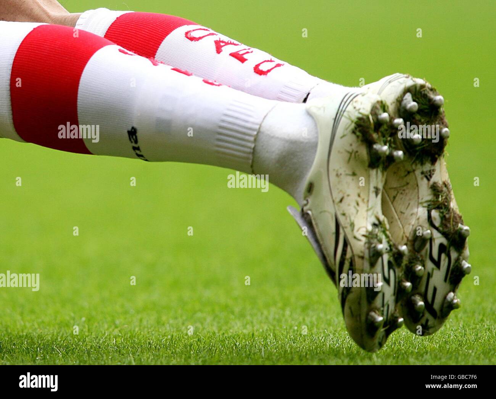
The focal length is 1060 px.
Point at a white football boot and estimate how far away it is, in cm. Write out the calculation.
Position in the image: (422, 206)
Opposite edges: (408, 75), (436, 329)
Apparent size = √((436 − 408)² + (329 − 75)²) = 256 px
Physical size ≈ 27.5 cm
Depth = focal length × physical size ÷ apparent size = 1060 × 27.5 ÷ 256 = 113.9 cm
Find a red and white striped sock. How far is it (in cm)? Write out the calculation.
Position in the image: (205, 54)
Opposite edges: (82, 14), (342, 92)
Apparent size = √((342 − 82)² + (92 − 14)²) = 271 px
Physical size ≈ 32.1 cm
Depth = focal length × physical size ÷ apparent size = 1060 × 32.1 ÷ 271 = 125.6 cm
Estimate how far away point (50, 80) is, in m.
1.109
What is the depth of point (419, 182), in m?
1.142
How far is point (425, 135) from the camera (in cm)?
112.1
